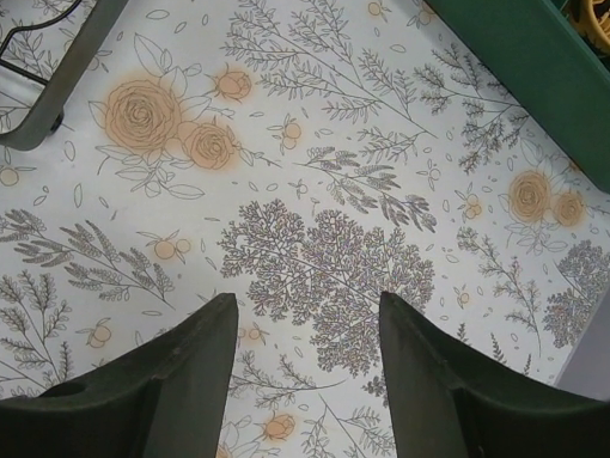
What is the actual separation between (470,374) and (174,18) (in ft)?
0.854

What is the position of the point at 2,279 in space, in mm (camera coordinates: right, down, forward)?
(-164, 27, 254)

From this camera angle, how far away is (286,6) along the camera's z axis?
0.289 meters

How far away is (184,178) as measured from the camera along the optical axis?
0.279 meters

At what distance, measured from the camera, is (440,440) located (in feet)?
0.247

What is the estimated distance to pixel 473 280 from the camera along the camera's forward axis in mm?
345

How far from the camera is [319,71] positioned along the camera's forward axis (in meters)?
0.298

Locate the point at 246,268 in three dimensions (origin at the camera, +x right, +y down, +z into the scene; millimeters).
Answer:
(-36, 25, 294)

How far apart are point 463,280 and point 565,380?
137mm

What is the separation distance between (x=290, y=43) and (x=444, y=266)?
18.4 cm

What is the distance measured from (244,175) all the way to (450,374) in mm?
225

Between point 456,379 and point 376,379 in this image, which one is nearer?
point 456,379

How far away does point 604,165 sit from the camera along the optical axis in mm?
336

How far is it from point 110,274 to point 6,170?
0.251 ft

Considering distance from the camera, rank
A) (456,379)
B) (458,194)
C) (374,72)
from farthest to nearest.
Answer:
1. (458,194)
2. (374,72)
3. (456,379)

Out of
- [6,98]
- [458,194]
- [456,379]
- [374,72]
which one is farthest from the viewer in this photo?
[458,194]

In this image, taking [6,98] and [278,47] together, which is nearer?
[6,98]

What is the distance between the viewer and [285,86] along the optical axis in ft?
0.960

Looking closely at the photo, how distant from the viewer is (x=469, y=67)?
1.082 ft

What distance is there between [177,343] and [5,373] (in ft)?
0.716

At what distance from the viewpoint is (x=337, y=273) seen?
312 millimetres

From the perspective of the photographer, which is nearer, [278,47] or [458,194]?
[278,47]

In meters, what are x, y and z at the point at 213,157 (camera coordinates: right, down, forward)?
(-0.055, -0.043, 0.283)
